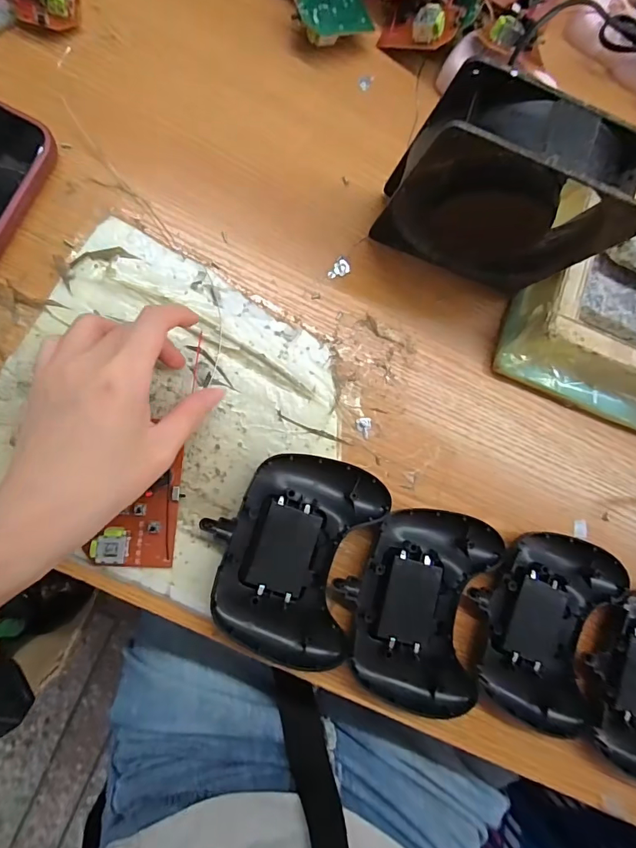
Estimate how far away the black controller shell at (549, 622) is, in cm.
29.7
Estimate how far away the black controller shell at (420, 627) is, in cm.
28.5
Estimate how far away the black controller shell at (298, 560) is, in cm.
27.5
